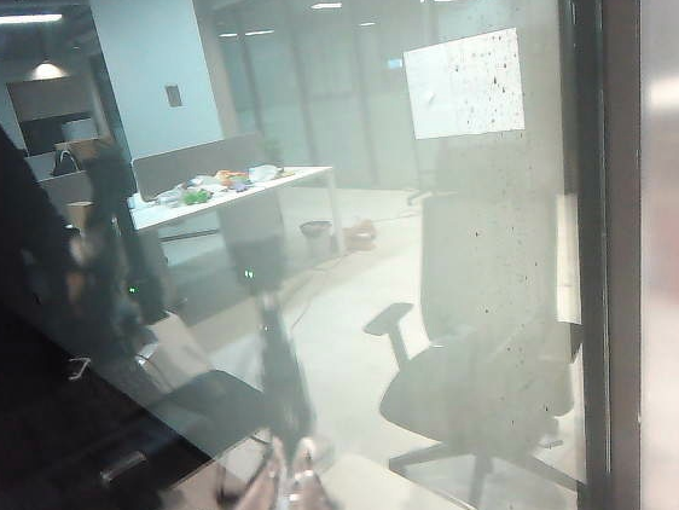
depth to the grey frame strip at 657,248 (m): 0.711
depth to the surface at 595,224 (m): 0.689
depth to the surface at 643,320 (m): 0.703
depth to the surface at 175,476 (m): 1.064
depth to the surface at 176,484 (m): 1.052
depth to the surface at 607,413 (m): 0.781
